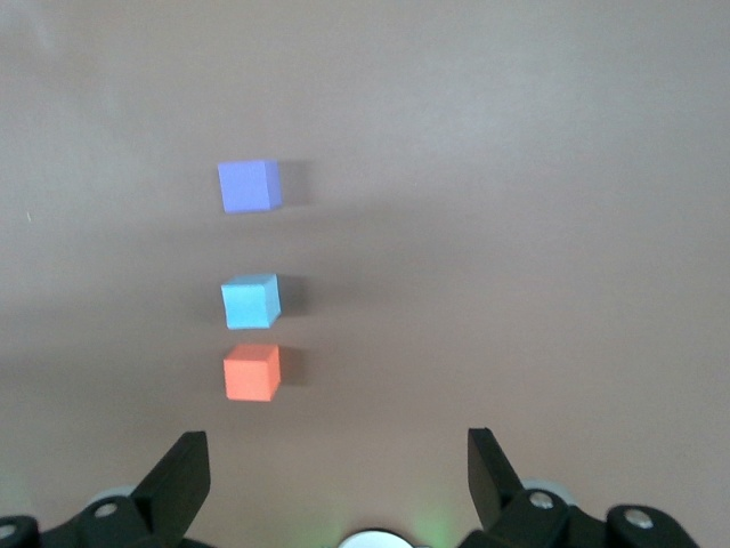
The blue block @ (252, 303) sits 44 cm from the gripper's fingertips.
